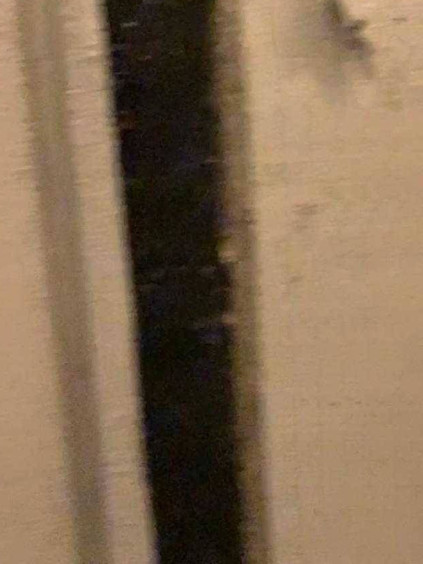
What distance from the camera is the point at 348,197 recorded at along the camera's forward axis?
1061mm

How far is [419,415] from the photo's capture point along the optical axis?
1196 millimetres

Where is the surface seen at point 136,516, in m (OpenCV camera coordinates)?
(-0.08, 0.24, 1.12)

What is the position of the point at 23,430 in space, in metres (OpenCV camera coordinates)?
(-0.17, 0.13, 1.02)

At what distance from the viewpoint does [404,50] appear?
40.2 inches

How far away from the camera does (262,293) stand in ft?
3.52

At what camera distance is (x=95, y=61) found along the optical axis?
0.93 metres

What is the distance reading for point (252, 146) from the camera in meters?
1.01

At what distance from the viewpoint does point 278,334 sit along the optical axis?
43.2 inches

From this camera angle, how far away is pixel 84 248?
0.97 m

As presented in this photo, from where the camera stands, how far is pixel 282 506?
1.18 m
